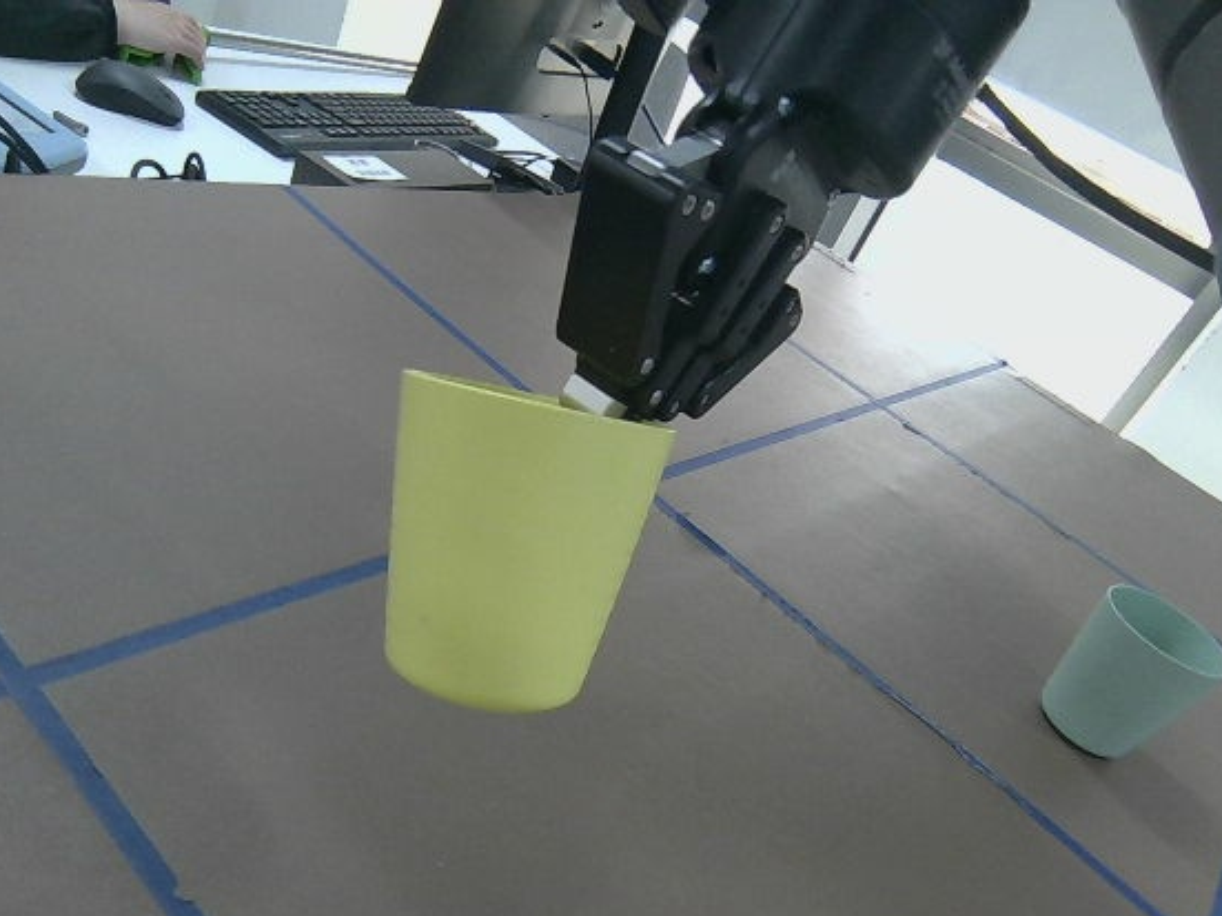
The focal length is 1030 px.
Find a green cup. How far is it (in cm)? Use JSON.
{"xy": [1141, 659], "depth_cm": 57.8}
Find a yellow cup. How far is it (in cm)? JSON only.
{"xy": [524, 493], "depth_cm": 28.1}
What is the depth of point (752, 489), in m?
0.726
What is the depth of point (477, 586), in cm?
29.2
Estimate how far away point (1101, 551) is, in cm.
88.5
